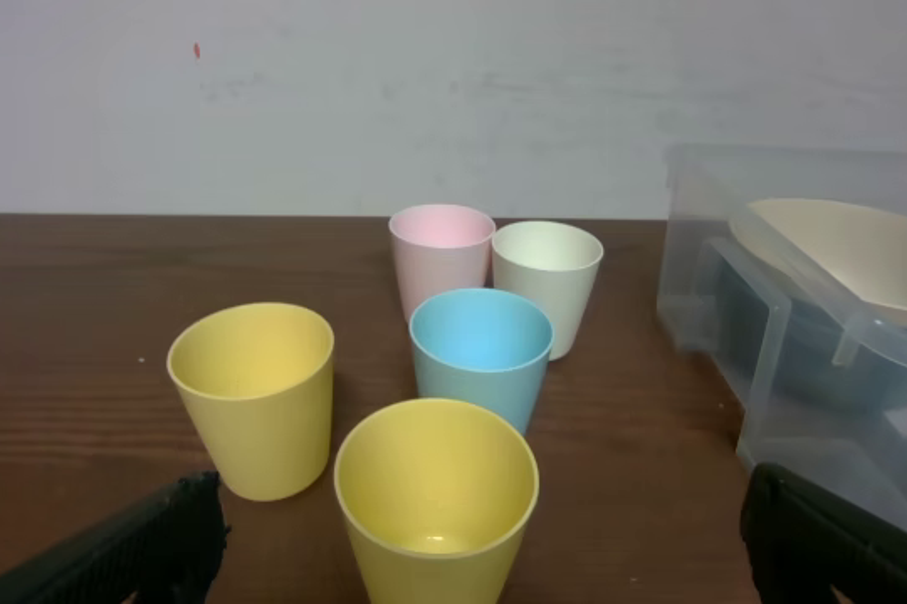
Question: Seen from the camera, to align the gripper with the yellow cup at x=251, y=361, should I move the yellow cup at x=251, y=361 left or right?
Answer: Right.

Question: To push the yellow cup at x=251, y=361 toward the blue cup at x=481, y=333, should I put my hand on the right or left side of the yellow cup at x=251, y=361, as seen from the camera?
Answer: Left.

